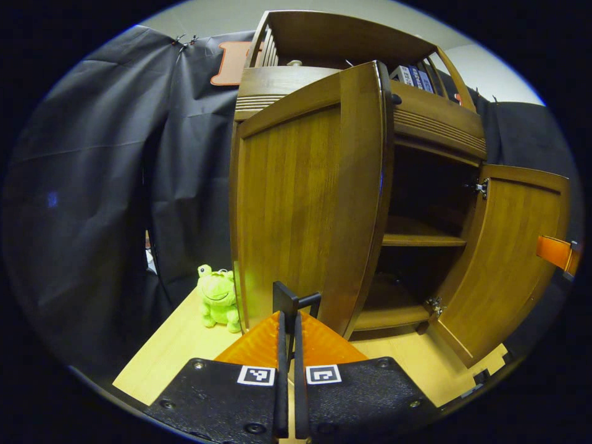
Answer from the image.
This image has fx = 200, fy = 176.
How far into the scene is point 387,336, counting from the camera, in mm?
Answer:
approximately 445 millimetres
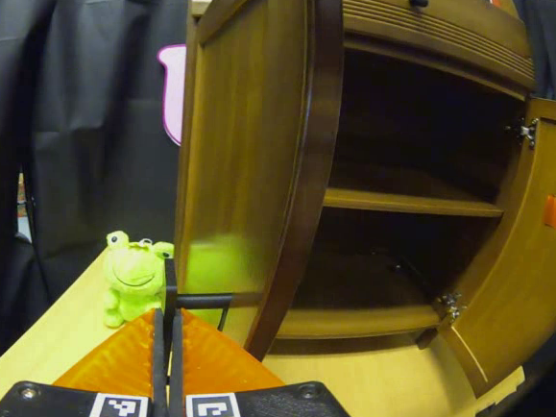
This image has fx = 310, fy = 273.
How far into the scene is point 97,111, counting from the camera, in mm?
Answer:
approximately 574 millimetres
